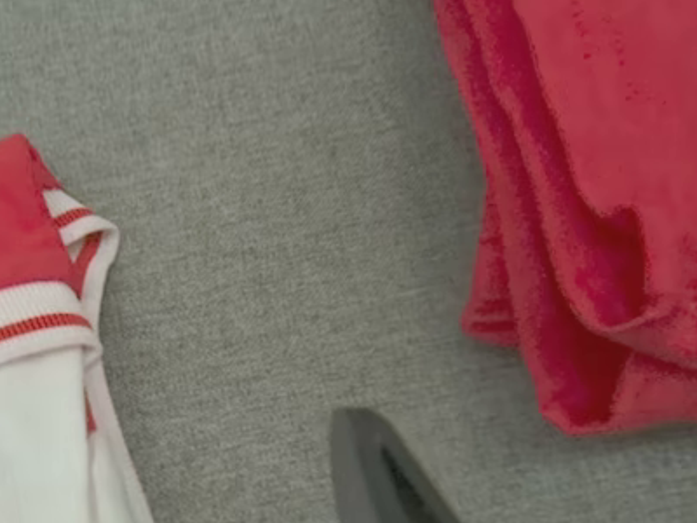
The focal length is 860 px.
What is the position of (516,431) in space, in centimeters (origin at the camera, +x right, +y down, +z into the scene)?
(3.2, 3.3, 17.7)

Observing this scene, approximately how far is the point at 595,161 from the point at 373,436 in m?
0.06

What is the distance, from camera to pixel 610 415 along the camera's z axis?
0.15m

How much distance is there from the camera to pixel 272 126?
0.21 meters

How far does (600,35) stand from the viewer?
0.15 m

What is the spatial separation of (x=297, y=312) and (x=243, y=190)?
33mm

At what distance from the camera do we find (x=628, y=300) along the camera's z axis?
0.453ft

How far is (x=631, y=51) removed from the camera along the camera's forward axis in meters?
0.15

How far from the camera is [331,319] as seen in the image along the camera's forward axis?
0.607 feet

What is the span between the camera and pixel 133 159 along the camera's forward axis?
0.20 meters

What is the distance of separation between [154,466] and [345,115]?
0.10 m

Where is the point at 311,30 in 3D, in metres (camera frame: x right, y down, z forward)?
(-0.010, -0.057, 0.226)

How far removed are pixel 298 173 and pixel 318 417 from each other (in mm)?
59

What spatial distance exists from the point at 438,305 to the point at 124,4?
0.12 meters

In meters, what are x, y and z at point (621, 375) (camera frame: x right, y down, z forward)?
(0.041, 0.018, 0.146)

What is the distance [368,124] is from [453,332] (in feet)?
0.18

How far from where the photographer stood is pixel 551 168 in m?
0.15

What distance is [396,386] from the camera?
17.9 cm
